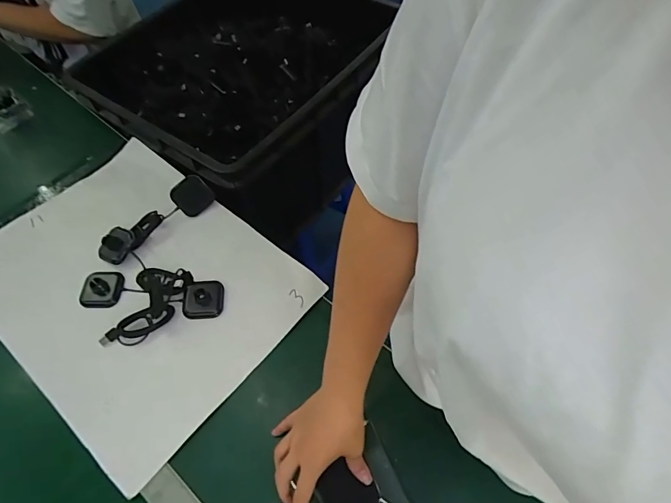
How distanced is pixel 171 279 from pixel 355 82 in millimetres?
524

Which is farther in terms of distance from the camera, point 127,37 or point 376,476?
point 127,37

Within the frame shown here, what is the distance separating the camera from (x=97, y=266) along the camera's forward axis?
686 mm

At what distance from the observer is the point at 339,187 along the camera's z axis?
108.5 centimetres

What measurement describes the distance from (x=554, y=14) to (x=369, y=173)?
0.637ft

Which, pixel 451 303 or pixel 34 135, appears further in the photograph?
pixel 34 135

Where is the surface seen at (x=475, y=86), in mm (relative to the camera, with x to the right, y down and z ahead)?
(71, -83, 214)

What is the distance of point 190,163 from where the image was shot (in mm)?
756

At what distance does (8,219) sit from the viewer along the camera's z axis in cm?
73.9

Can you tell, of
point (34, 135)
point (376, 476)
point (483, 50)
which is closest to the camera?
point (483, 50)

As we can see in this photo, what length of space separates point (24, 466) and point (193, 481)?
0.920 feet

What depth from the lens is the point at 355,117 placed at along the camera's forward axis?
1.269 feet

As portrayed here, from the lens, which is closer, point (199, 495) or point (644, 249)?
point (644, 249)

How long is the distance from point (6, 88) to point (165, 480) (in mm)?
844

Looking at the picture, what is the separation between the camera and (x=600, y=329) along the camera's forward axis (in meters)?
0.181

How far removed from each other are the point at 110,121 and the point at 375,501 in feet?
2.670

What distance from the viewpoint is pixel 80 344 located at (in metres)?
0.610

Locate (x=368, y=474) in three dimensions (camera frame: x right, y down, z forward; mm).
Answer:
(38, 257, 490)

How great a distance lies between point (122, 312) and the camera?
2.127 ft

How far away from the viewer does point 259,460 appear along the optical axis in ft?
1.761

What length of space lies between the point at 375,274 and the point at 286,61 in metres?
0.692

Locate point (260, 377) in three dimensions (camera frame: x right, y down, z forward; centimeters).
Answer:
(-10.3, 17.3, 58.3)

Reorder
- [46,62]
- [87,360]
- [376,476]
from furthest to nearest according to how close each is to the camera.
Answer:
[46,62]
[87,360]
[376,476]
